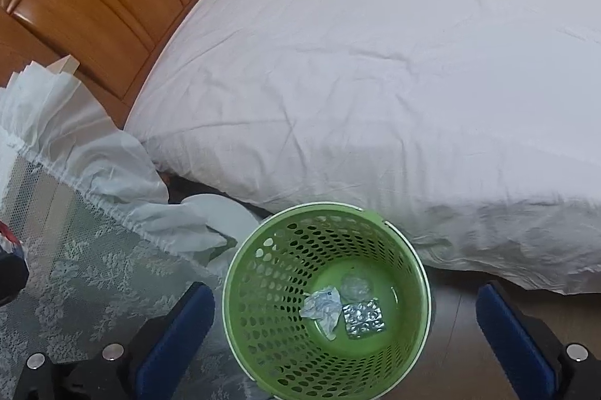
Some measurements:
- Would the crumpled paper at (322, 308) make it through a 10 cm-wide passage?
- Yes
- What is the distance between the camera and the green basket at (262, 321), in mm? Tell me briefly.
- In this image, the depth of the green basket at (262, 321) is roughly 454 mm.
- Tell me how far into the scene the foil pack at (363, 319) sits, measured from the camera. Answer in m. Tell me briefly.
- Relative to the camera, the foil pack at (363, 319) sits at a depth of 0.576 m.
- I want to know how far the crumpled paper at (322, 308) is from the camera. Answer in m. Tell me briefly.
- The camera sees the crumpled paper at (322, 308) at a depth of 0.595 m.
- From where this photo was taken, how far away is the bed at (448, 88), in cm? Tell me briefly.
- From the lens, the bed at (448, 88) is about 46.0 cm away.
